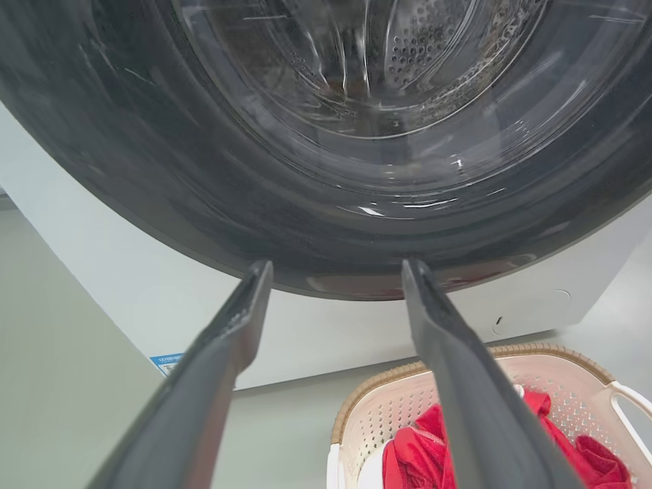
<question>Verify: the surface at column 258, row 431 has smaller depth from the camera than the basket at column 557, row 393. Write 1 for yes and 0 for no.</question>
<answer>0</answer>
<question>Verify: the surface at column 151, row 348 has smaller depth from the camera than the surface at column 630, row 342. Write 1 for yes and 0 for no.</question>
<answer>1</answer>
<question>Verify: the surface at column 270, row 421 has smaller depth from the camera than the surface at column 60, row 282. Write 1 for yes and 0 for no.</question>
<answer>1</answer>
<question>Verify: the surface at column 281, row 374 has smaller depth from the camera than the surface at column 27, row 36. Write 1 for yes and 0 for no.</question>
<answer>0</answer>
